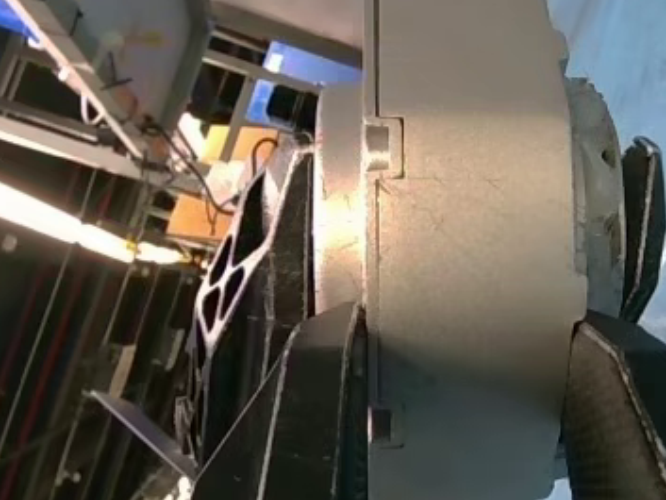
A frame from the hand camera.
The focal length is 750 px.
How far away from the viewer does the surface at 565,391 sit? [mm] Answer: 92 mm
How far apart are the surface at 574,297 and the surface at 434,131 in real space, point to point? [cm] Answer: 2.7 cm
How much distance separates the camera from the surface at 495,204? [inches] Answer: 3.6 in
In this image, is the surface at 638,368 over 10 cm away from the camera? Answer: no
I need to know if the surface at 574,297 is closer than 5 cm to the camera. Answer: no
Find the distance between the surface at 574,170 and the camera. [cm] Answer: 9.2 cm
